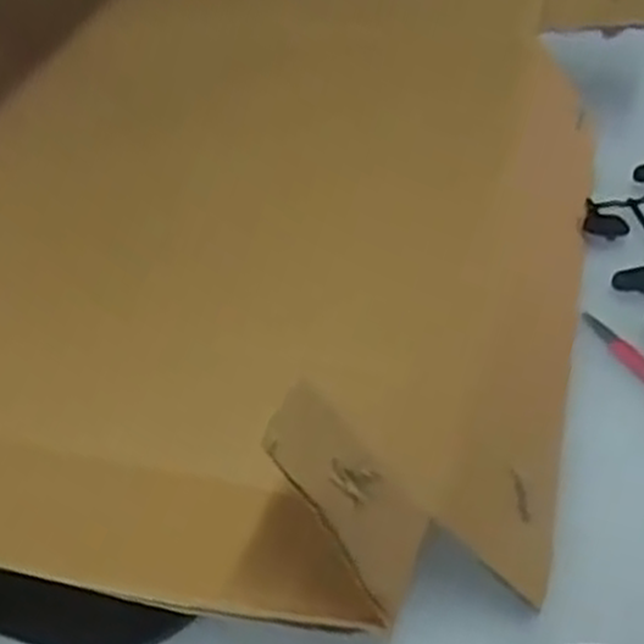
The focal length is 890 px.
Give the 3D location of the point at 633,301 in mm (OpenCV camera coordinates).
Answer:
(122, -7, 359)

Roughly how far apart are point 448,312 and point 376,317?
36 mm

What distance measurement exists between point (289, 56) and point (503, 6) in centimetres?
9.7

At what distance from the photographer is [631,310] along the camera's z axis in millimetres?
355

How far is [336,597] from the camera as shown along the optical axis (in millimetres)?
208

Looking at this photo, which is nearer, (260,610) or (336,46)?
(260,610)

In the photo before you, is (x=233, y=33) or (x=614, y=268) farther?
(x=233, y=33)

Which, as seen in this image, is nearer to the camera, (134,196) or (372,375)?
(134,196)

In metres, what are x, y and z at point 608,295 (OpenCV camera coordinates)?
(0.114, -0.010, 0.364)

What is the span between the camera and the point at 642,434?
31.3cm

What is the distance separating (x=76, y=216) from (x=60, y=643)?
17.6 centimetres

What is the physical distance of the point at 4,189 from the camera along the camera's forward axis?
381mm

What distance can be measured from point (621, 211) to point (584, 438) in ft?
0.419

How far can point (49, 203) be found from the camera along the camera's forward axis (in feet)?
1.209

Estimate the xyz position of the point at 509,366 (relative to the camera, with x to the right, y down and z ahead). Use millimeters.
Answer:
(96, 23, 462)

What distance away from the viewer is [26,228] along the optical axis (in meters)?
0.361

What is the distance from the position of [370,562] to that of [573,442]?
13.2 centimetres

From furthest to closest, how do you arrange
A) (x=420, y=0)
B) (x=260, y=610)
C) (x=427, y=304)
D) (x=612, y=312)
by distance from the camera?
1. (x=427, y=304)
2. (x=420, y=0)
3. (x=612, y=312)
4. (x=260, y=610)

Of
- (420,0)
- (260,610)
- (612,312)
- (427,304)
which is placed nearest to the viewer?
(260,610)

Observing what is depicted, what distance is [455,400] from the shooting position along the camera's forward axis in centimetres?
48.1

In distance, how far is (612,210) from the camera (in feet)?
1.302

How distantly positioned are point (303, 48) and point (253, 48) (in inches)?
0.90

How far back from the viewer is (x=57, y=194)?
14.66 inches
